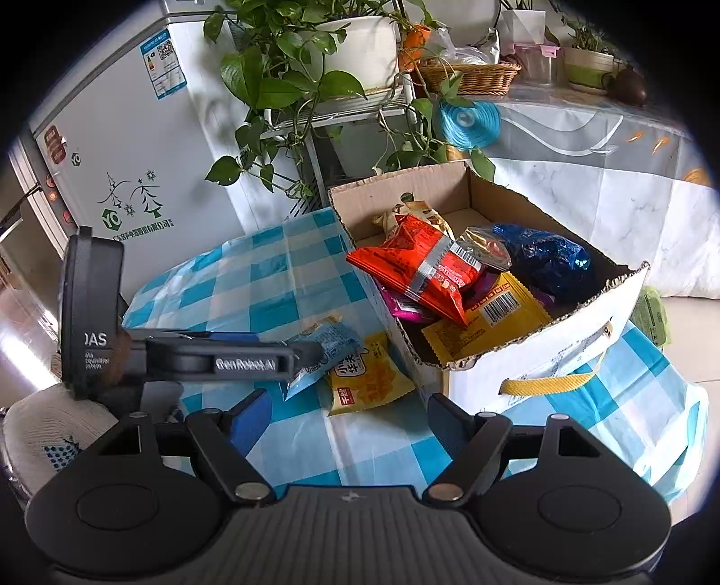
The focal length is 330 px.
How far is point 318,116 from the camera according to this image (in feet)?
1.505

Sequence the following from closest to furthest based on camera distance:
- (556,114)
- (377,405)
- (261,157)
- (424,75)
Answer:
(377,405)
(556,114)
(424,75)
(261,157)

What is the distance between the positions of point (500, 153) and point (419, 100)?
0.182 meters

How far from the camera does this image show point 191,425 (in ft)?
0.260

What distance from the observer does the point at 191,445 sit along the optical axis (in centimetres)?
7.7

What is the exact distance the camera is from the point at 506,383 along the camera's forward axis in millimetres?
185

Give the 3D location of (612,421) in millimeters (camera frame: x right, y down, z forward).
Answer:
(202, 87, 188)

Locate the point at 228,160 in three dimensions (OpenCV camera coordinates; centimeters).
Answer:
(-17.3, -21.1, 42.4)

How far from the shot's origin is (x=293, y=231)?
0.527m

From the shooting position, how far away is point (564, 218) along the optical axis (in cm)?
52.2

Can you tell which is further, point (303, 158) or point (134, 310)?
point (303, 158)

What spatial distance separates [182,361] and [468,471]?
0.467 feet

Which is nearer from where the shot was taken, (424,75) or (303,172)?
(424,75)

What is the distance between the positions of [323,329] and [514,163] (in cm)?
45.3

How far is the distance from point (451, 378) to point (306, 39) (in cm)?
44.9

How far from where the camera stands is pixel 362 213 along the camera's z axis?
1.306 ft

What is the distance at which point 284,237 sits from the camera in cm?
51.8

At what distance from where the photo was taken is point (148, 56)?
0.332 metres

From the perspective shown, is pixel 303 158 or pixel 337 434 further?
pixel 303 158

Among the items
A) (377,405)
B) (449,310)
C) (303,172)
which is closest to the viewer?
(449,310)

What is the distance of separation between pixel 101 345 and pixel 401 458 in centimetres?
19.9

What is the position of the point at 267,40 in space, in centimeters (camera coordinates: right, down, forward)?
(-12.0, -38.7, 35.9)

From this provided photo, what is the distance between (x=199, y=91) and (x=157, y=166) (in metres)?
0.159
